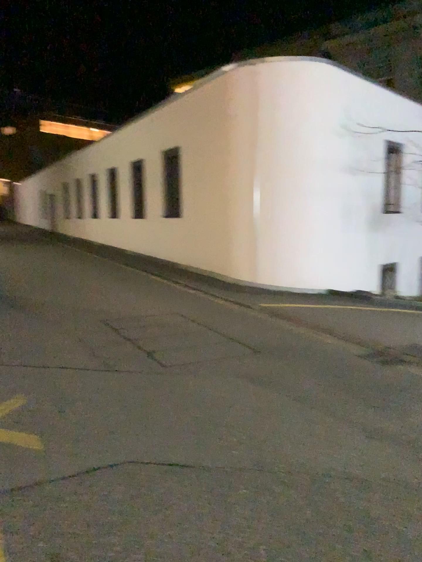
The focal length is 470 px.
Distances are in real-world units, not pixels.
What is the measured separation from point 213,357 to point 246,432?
1.66 m

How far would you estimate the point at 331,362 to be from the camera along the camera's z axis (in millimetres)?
4875

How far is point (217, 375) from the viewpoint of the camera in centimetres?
443

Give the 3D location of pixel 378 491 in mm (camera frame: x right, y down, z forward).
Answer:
(952, 1231, 2656)

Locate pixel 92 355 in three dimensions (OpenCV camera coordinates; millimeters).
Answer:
(-1213, 833, 4824)

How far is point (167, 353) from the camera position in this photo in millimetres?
4996

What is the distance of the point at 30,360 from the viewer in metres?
4.64

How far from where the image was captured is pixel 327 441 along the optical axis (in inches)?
127

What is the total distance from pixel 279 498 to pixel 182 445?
2.56ft

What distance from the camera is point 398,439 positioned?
3.29 metres

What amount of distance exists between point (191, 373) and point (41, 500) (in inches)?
83.3

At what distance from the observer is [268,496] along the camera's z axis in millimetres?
2586

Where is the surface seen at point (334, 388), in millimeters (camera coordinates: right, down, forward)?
(1103, 1013, 4168)

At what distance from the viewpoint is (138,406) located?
3686mm

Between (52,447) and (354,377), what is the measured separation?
9.09ft

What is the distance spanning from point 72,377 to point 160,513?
2.09 metres

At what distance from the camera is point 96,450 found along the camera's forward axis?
3.02 meters
